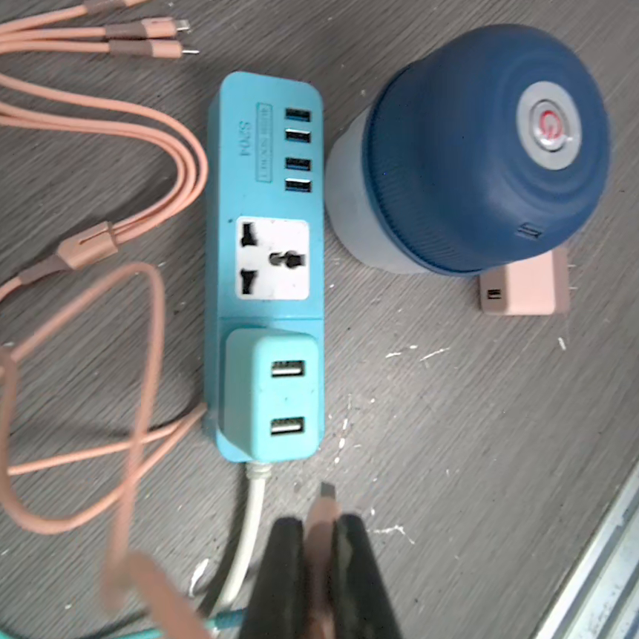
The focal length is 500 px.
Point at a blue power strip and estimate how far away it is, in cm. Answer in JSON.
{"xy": [268, 113], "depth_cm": 21.9}
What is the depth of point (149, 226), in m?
0.209
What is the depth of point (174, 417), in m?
0.224
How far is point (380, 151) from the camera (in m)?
0.197
